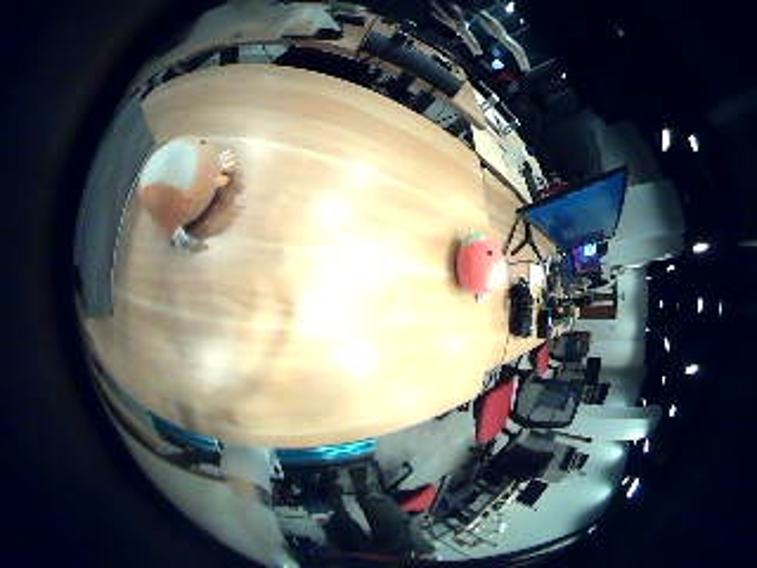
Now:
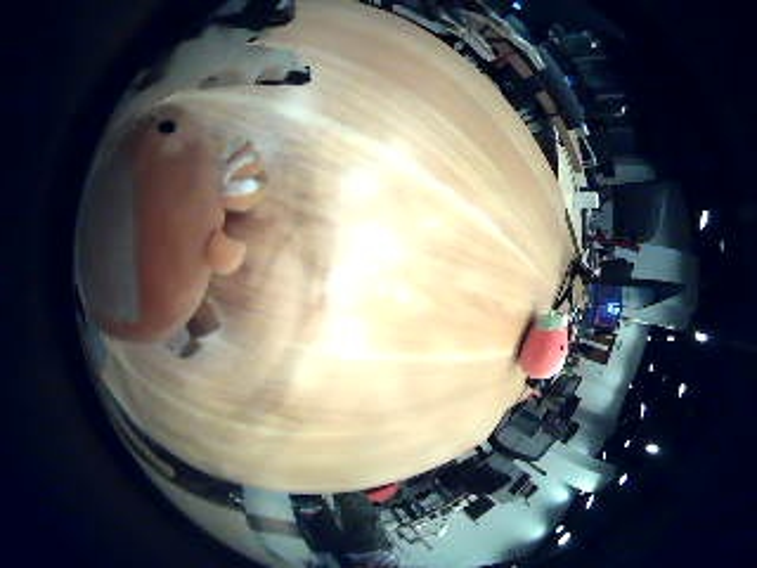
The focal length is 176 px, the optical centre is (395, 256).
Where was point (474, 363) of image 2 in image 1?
[393, 271]
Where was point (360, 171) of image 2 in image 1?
[281, 157]
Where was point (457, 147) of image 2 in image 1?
[339, 135]
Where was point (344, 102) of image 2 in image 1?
[272, 130]
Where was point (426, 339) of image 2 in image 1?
[333, 240]
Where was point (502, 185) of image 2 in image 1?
[382, 149]
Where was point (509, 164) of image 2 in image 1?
[389, 136]
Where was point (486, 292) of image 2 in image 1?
[381, 213]
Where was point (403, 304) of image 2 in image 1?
[310, 215]
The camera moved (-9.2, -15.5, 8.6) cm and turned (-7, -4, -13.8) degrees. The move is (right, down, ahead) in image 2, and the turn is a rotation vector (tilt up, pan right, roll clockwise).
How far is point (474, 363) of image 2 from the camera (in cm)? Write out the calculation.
Same point in image 1: (393, 271)
Lens distortion: too large to triangulate
Depth ≈ 20.5 cm
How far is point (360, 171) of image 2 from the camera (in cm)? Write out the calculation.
Same point in image 1: (281, 157)
Lens distortion: too large to triangulate
Depth ≈ 12.3 cm
